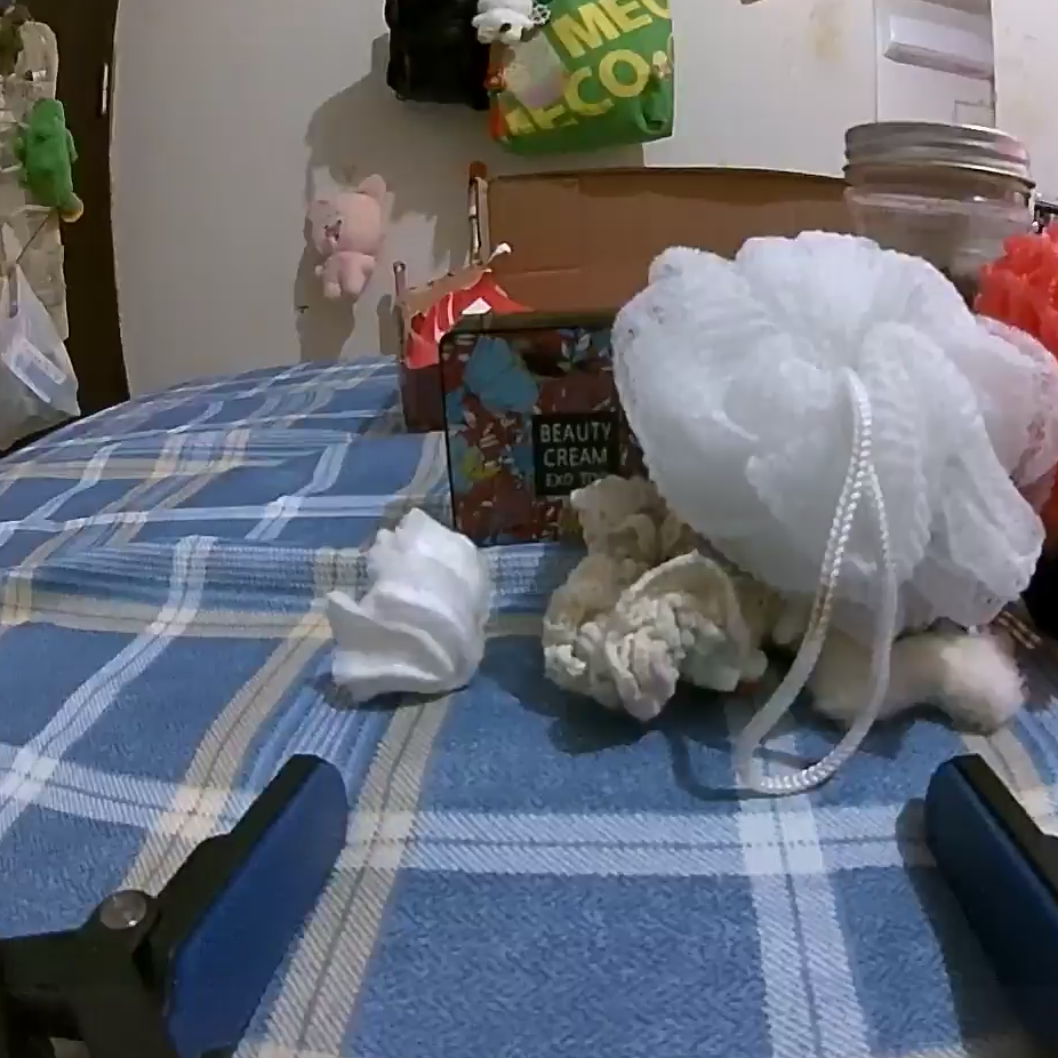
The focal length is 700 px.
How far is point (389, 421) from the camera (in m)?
0.33
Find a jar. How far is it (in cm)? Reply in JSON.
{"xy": [934, 190], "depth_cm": 15.2}
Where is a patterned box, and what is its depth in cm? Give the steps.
Position in the image: (534, 427)
Endpoints: (530, 315), (552, 539)
Span in the image = sqrt((552 - 530)**2 + (539 - 315)**2) = 225 px
Actual span ~ 6.0 cm
Depth = focal length * actual span / span in the image = 700 * 6.0 / 225 = 18.7 cm
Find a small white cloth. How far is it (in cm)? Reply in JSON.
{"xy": [414, 634], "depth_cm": 13.0}
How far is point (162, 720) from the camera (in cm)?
12.4
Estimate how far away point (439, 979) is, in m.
0.08
